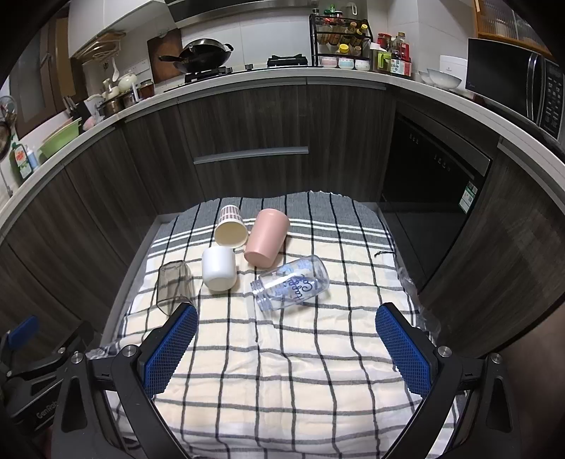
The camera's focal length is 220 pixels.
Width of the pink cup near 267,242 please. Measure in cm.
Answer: About 6.8 cm.
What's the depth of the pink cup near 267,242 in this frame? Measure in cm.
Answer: About 40.8 cm.
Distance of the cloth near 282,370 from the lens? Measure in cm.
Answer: About 29.1 cm.
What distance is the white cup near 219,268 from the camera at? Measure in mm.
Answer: About 371 mm.
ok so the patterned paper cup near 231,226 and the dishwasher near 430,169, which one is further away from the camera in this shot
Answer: The dishwasher.
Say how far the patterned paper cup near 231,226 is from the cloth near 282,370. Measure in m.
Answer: About 0.296 m.
